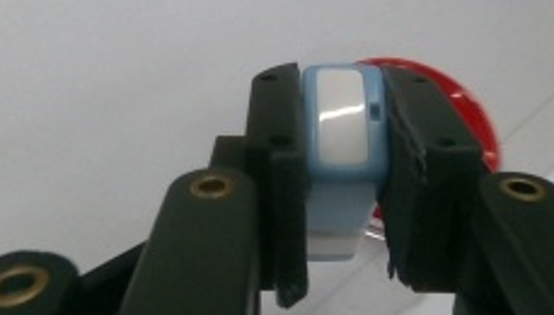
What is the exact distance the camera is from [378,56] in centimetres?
24.0

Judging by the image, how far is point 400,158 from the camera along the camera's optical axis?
0.095 metres

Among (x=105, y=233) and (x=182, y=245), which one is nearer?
(x=182, y=245)

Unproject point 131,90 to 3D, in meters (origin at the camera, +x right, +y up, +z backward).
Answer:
(-0.058, 0.027, -0.215)

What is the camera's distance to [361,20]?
250 millimetres

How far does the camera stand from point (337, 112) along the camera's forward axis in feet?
0.339

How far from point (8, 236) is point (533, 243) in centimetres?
16.7

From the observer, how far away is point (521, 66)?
248mm

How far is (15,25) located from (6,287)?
0.193 m

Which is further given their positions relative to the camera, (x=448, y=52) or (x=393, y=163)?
(x=448, y=52)

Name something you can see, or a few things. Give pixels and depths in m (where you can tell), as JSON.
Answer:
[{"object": "stamp", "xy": [342, 127], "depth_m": 0.102}, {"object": "dish", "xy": [468, 105]}]

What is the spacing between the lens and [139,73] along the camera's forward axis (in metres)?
0.220

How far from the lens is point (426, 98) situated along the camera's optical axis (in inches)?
3.93

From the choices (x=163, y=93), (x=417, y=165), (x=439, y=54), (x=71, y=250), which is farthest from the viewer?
(x=439, y=54)

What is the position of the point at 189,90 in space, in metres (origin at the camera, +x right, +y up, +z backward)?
(-0.035, 0.027, -0.218)

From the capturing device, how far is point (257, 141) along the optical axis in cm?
8.8

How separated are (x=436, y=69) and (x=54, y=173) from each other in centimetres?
16.8
